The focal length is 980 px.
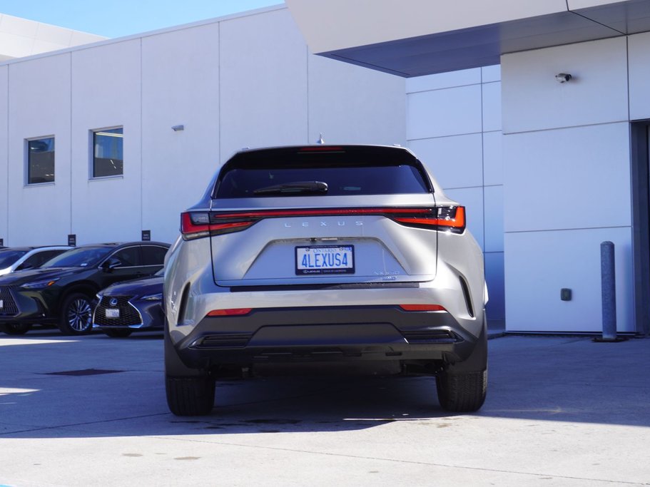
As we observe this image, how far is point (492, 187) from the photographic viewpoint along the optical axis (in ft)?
58.6

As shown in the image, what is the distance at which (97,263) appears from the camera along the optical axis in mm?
17251

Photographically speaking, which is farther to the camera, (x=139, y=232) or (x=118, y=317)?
(x=139, y=232)

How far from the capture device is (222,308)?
5.78 metres

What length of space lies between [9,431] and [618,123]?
944 cm

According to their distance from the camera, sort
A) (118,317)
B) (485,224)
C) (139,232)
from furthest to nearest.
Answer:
(139,232) → (485,224) → (118,317)

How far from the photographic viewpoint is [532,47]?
538 inches

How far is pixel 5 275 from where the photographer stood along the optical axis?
1688 centimetres

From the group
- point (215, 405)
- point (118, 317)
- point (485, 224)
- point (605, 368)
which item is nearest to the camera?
point (215, 405)

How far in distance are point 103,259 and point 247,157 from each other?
37.9 feet

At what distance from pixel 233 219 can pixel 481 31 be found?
7727 mm

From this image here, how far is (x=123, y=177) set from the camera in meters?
23.7

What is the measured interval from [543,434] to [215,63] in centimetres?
1753

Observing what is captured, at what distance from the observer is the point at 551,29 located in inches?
495

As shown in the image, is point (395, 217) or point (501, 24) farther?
point (501, 24)

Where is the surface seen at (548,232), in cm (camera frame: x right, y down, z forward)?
(311, -16, 1356)

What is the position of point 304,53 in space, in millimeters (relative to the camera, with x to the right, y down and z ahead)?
(-438, -4020, 20656)

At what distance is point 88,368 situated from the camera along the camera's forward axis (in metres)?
10.3

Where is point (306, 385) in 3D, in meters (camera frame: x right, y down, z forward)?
(-0.16, 1.23, 8.44)

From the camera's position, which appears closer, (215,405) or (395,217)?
(395,217)

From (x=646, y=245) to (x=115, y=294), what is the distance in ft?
25.7

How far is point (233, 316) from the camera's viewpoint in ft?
19.0

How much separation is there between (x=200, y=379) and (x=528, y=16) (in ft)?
24.4
